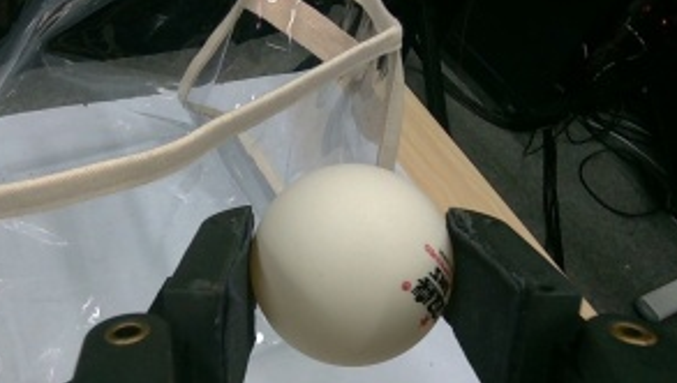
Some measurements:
Is the white ball seen at (x=352, y=261) less than 120 mm out from the lens?
Yes

Distance from camera to the spot at (x=105, y=259): does it exceed 100 mm?
Yes

How far is the spot at (x=504, y=68) to the white ball seen at (x=352, y=261) (millimetres)? Digits only.
1644

Which of the spot at (x=661, y=257) and the spot at (x=188, y=344) is at the greater distance from the camera?
spot at (x=661, y=257)

Checking: how far is the spot at (x=149, y=35) from the spot at (x=675, y=381) (millimetres)? Digits only.
373

Give the depth of the spot at (x=149, y=35) relative to the camera. I need it in millimetres. Digits only.
360

